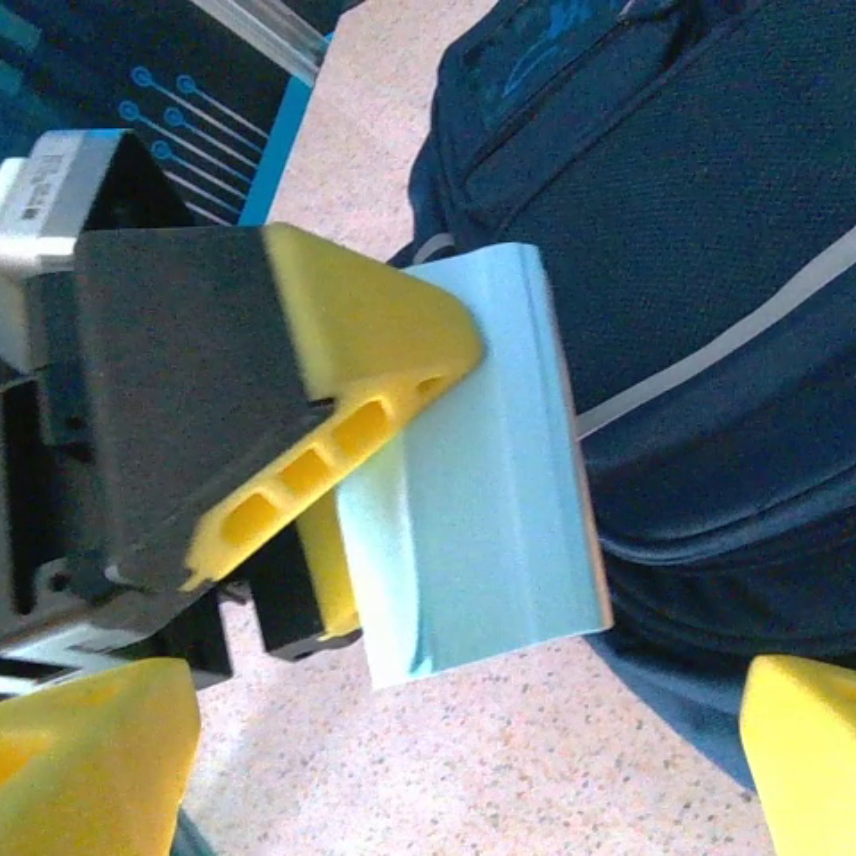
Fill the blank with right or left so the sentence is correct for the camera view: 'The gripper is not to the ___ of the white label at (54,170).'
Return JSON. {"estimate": "left"}
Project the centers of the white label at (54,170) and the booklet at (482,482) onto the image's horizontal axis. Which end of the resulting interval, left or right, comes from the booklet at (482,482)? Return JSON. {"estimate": "right"}
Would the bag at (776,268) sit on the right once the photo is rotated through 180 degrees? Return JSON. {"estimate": "no"}
